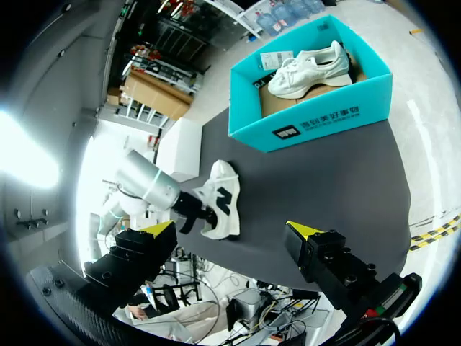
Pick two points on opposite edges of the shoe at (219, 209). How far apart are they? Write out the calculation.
Physical span ~ 26.3 cm
Opposite edges: (212, 165), (224, 237)
Span in the image = sqrt((224 - 212)**2 + (237 - 165)**2) = 73 px
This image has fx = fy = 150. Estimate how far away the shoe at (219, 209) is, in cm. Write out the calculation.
Distance = focal length * physical span / span in the image = 150 * 26.3 / 73 = 54.0 cm
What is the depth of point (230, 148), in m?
0.623
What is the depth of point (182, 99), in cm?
320.1
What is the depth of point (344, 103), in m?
0.206
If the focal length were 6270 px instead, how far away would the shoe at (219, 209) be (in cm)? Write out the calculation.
Distance = focal length * physical span / span in the image = 6270 * 26.3 / 73 = 2258.9 cm
